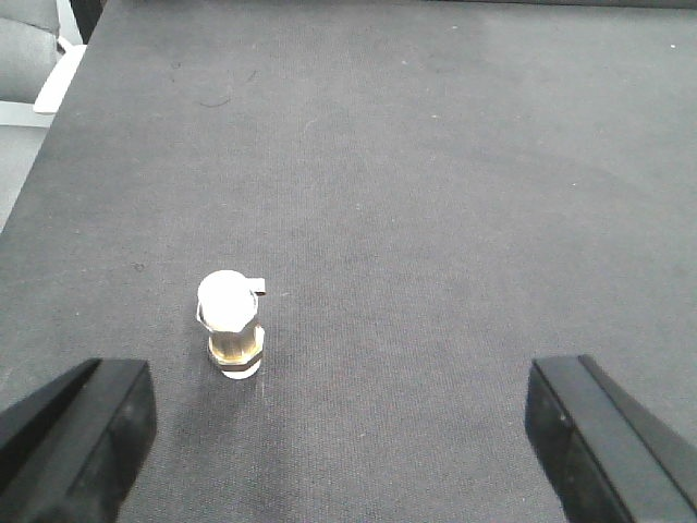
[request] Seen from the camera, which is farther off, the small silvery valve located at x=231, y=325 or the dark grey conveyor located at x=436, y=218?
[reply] Of the small silvery valve located at x=231, y=325 and the dark grey conveyor located at x=436, y=218, the one sitting further away is the dark grey conveyor.
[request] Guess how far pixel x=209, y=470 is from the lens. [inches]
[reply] In this image, the depth of pixel x=209, y=470 is roughly 14.7 in.
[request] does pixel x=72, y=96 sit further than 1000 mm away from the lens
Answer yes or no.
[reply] no
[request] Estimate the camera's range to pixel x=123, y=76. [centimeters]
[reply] The camera is separated from pixel x=123, y=76 by 68.7 cm.
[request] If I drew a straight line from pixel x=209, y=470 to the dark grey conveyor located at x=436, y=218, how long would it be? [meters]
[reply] The distance from pixel x=209, y=470 to the dark grey conveyor located at x=436, y=218 is 0.312 m.
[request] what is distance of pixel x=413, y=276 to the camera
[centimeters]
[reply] Looking through the camera, pixel x=413, y=276 is about 49.5 cm away.
